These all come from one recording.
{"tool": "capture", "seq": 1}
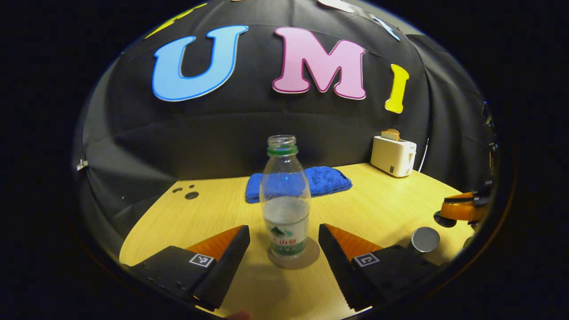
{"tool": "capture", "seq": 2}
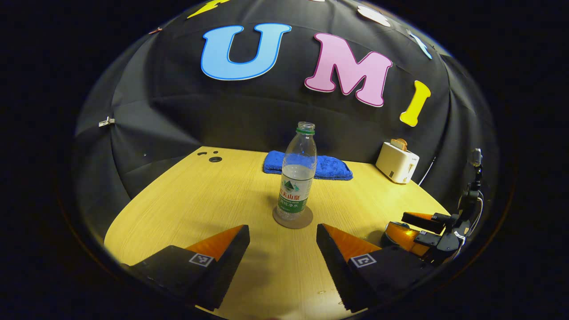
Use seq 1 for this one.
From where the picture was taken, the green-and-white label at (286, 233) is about 16.2 centimeters away.
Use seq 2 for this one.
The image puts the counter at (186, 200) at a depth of 29.0 centimeters.
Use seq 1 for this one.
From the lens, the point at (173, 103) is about 29.5 centimeters away.
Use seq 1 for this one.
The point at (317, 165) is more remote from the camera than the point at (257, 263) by 36.8 centimeters.
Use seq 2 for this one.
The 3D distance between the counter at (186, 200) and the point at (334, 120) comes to 58.4 centimeters.
